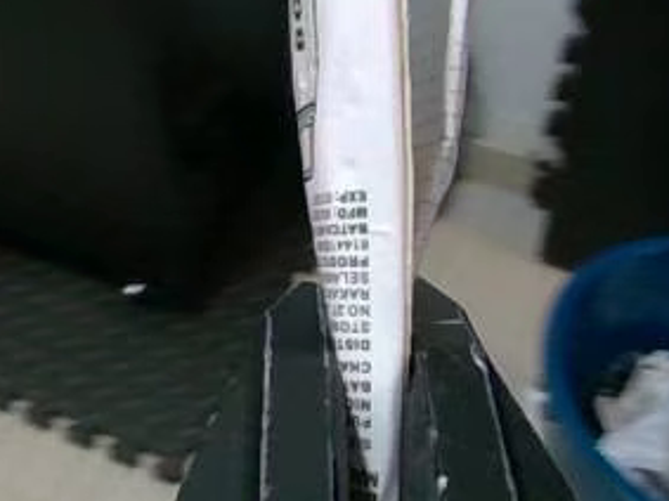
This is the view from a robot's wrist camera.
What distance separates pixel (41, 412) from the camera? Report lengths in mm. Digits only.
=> 1012
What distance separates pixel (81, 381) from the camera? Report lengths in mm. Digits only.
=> 1063
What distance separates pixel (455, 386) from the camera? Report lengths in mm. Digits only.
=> 86
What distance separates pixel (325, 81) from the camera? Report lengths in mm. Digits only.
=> 84
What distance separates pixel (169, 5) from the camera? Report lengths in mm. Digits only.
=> 873
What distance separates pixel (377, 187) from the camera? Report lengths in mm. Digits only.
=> 85
